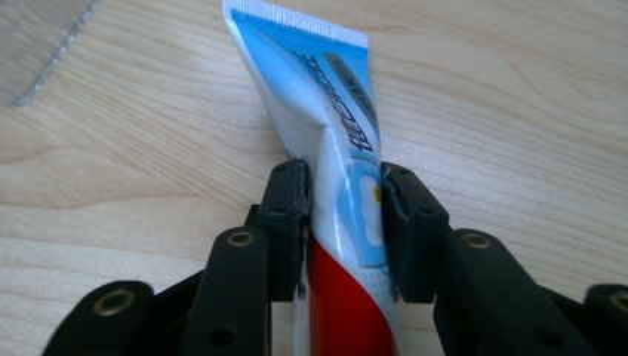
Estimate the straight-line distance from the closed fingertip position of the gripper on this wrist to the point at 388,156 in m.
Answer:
0.027

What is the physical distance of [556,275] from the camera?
4.50 inches

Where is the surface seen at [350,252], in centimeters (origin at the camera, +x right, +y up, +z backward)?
(0.9, -1.8, -7.8)

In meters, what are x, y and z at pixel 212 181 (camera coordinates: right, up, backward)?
(-0.038, -0.002, -0.120)

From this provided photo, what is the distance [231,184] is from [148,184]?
0.101ft

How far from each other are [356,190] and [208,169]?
6.4 centimetres

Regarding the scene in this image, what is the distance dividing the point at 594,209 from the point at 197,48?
16.7 centimetres

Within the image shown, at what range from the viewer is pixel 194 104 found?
126mm

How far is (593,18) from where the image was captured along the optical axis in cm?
13.8

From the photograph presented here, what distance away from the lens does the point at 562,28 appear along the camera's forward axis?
13.7 centimetres

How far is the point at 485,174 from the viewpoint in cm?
12.2

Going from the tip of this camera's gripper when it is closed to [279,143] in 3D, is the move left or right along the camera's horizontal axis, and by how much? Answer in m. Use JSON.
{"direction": "left", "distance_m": 0.022}

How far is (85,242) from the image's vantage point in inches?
4.51

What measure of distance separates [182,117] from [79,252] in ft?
0.199

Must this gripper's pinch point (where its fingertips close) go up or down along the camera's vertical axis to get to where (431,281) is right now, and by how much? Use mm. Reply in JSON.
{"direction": "down", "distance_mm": 18}

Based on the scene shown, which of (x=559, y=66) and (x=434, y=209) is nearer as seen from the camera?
(x=434, y=209)

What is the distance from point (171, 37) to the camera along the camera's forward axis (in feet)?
0.436

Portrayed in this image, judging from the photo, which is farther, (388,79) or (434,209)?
(388,79)

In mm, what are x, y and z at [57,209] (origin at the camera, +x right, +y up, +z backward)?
(-94, -12, -117)

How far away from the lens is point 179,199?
118 millimetres

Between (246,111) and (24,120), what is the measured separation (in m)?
0.086

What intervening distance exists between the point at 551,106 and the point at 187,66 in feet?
0.486

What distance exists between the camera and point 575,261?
11.5 centimetres

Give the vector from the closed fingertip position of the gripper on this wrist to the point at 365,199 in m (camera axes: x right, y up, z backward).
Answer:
(0.004, 0.001, 0.030)
